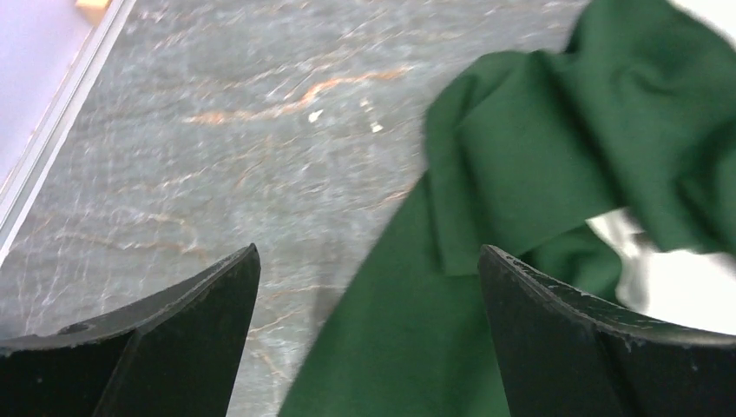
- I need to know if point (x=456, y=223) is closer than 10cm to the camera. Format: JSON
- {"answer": false}
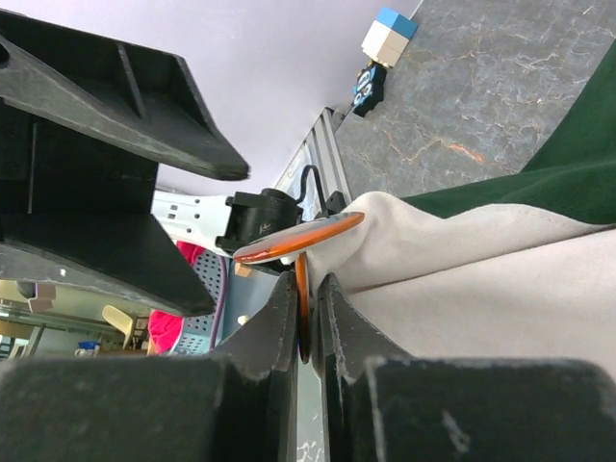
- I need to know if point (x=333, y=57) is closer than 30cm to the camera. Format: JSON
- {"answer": false}
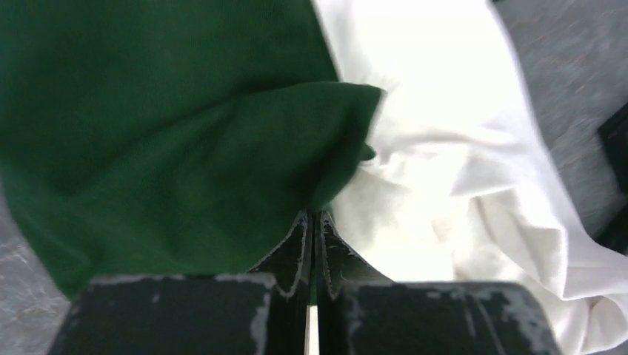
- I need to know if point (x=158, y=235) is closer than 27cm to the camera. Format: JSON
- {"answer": true}
